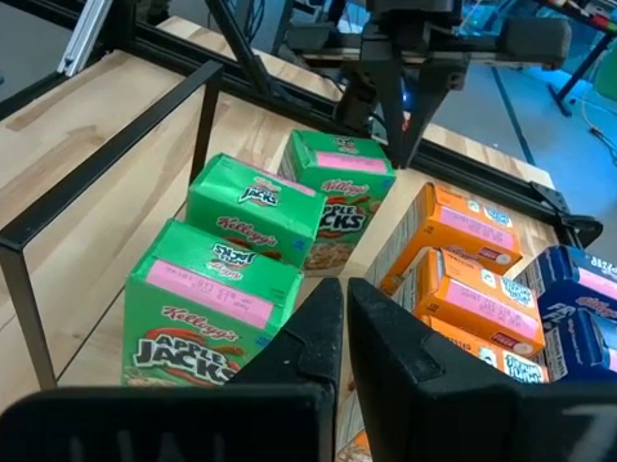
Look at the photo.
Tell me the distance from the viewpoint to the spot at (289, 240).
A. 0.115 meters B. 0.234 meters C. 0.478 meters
B
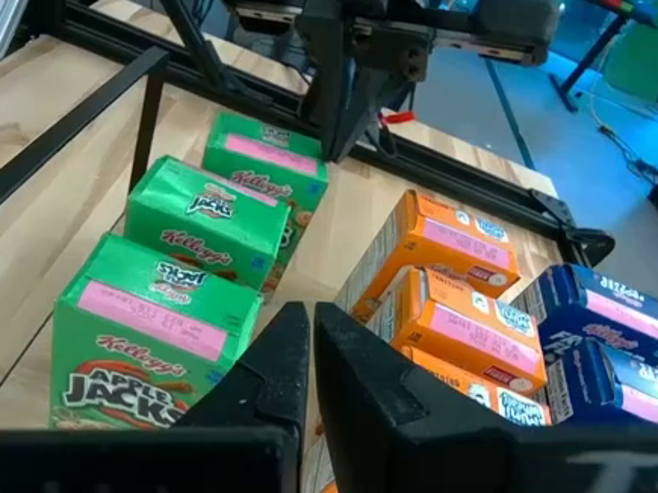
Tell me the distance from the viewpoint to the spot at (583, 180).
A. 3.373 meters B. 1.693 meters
A
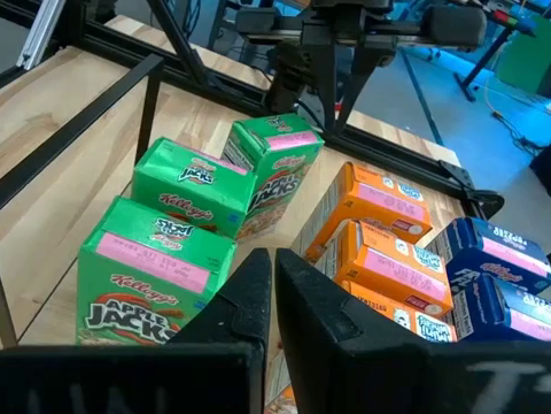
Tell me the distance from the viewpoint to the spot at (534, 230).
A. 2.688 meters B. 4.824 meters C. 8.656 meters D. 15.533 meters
A
